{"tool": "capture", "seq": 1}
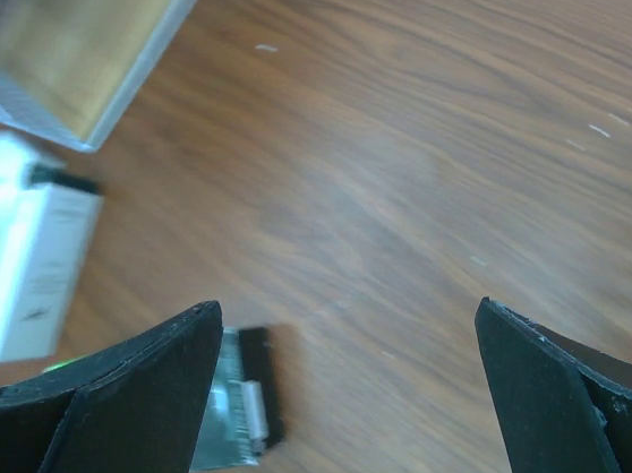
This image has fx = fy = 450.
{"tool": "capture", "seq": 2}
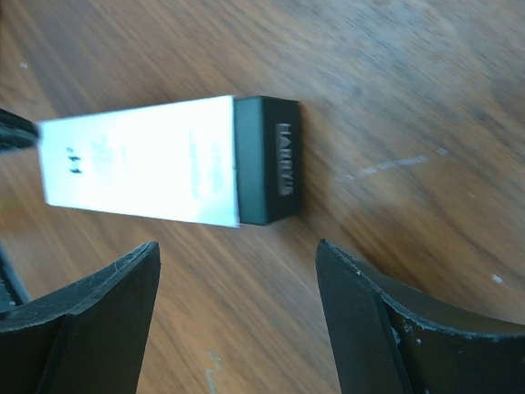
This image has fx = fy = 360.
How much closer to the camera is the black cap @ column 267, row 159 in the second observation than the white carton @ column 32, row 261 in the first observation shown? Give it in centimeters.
24.5
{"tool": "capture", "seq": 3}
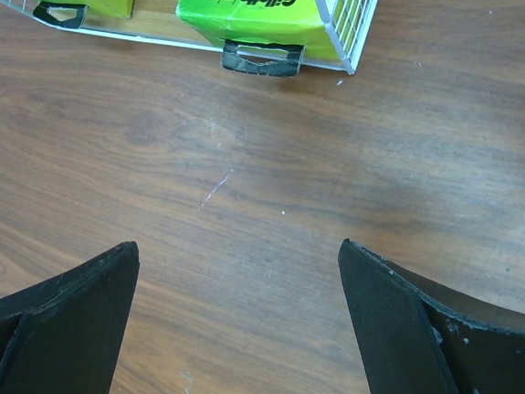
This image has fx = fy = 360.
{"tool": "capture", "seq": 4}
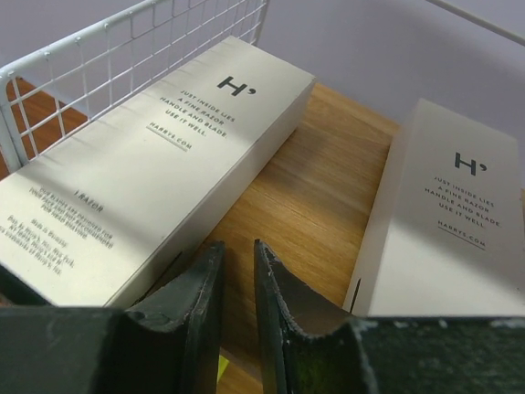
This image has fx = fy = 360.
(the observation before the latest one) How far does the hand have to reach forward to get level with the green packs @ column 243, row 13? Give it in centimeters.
13.0
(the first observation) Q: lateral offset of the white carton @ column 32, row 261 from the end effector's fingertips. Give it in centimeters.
left by 28.3
